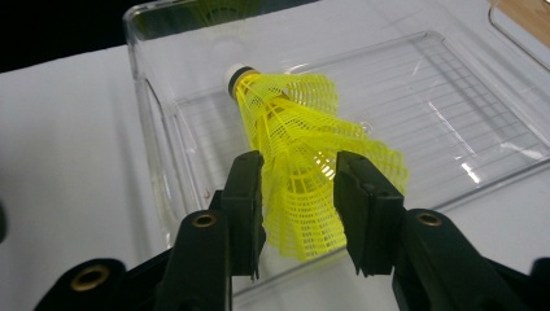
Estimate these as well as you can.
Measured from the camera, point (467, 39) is 26.3cm away.
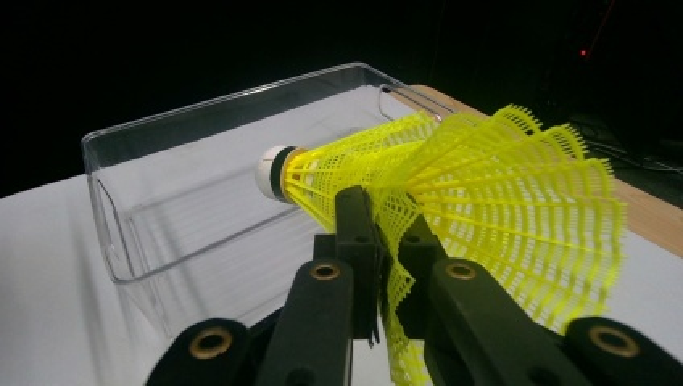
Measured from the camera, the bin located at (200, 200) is 31.5cm away.
